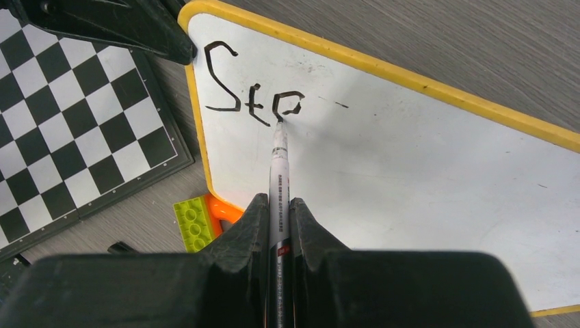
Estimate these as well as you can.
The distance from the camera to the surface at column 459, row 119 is 130 mm.
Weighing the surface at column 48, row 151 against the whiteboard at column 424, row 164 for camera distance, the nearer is the whiteboard at column 424, row 164.
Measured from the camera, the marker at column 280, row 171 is 146 mm away.
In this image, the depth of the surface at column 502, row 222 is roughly 168 mm.
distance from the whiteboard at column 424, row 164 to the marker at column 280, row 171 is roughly 78 mm
